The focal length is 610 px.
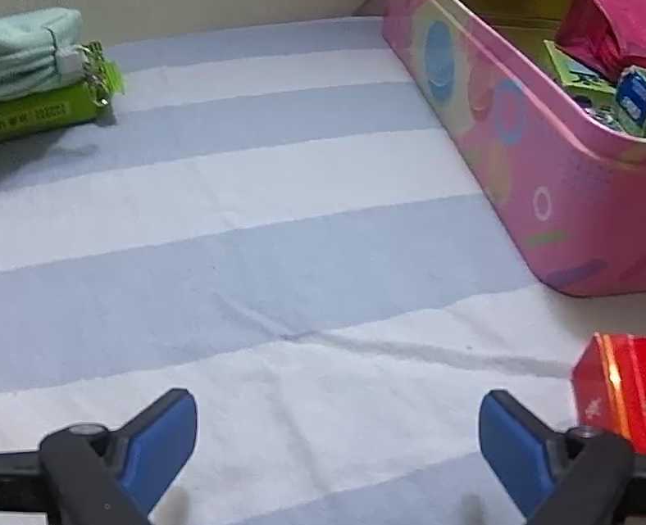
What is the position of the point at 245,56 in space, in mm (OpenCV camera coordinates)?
(-51, -136, 386)

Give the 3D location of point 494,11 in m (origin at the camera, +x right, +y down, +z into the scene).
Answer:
(0.136, -0.200, 0.447)

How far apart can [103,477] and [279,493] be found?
89 mm

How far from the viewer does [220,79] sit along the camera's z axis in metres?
0.357

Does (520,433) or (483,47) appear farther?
(483,47)

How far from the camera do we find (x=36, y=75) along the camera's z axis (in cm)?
25.4

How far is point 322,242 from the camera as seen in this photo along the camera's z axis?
0.243m

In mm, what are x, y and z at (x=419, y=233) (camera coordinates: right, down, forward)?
(40, -12, 251)

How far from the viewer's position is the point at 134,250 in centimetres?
23.4

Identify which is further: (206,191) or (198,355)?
(206,191)

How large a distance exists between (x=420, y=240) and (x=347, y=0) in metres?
0.285

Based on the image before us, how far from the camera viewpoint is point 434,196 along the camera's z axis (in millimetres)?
271

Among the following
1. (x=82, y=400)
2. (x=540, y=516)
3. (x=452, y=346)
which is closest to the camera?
(x=540, y=516)

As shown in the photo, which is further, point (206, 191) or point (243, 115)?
point (243, 115)

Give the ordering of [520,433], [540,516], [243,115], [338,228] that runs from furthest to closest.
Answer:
[243,115] > [338,228] > [520,433] > [540,516]

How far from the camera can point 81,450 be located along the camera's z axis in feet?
0.298

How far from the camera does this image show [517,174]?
24.0 cm

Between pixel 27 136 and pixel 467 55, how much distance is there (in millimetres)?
231

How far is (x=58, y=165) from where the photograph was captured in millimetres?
277

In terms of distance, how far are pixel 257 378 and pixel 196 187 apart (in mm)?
108

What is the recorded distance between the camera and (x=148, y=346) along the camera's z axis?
0.655ft

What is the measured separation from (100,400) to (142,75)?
0.241m

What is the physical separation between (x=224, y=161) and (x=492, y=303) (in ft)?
0.462
